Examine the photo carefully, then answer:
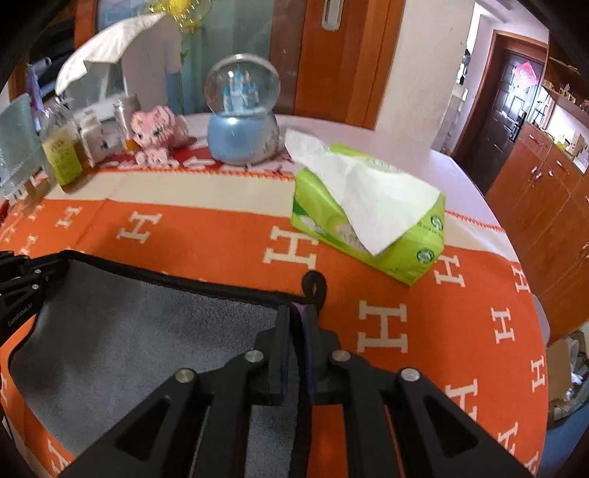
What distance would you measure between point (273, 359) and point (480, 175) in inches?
119.56

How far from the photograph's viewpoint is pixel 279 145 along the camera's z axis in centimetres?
33.6

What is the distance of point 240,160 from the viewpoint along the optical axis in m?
0.28

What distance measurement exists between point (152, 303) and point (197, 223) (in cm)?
9.9

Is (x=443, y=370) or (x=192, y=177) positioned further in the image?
(x=192, y=177)

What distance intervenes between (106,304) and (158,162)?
0.24 meters

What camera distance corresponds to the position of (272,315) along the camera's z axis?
15.2cm

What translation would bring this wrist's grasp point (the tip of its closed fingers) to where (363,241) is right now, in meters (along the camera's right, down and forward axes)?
(0.042, -0.044, 0.008)

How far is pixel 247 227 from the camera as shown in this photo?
21.9 centimetres

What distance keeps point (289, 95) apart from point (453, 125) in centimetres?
263.3

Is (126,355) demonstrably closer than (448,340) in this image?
Yes

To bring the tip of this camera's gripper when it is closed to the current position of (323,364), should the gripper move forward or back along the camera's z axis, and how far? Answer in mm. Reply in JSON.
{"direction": "back", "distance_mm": 53}

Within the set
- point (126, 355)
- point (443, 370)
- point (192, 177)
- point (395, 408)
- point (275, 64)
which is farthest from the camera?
point (275, 64)

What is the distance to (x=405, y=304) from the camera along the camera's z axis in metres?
0.18

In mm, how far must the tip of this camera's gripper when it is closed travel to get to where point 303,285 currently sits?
54

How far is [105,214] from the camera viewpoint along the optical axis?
21.4 cm

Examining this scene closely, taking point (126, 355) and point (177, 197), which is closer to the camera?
point (126, 355)

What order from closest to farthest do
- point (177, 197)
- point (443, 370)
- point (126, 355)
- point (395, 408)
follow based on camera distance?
point (395, 408), point (126, 355), point (443, 370), point (177, 197)

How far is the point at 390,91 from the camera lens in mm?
362

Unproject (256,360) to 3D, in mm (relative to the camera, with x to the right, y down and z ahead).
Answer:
(-14, 39, 75)

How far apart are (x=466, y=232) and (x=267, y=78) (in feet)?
1.11

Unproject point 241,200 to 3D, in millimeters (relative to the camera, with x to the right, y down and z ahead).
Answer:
(-60, -59, 242)

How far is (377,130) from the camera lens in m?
0.44

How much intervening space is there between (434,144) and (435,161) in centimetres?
245.1

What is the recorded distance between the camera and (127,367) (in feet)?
0.38

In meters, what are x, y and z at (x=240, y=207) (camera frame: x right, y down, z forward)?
(-0.059, -0.049, 0.234)

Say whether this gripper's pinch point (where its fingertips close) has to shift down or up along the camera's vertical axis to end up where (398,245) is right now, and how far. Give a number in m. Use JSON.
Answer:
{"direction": "up", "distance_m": 0.042}
